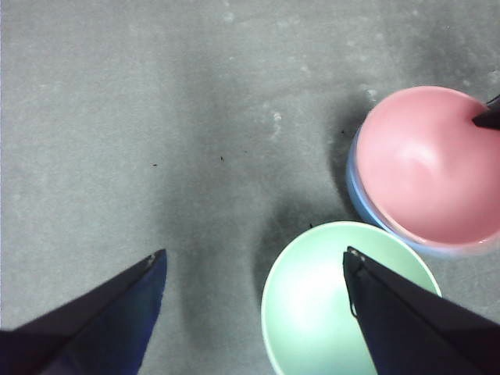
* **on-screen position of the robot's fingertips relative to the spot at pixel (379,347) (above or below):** Above
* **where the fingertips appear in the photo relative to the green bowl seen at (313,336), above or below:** Above
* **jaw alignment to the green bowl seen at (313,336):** Right by 0.05 metres, down by 0.17 metres
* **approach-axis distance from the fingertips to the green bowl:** 0.15 metres
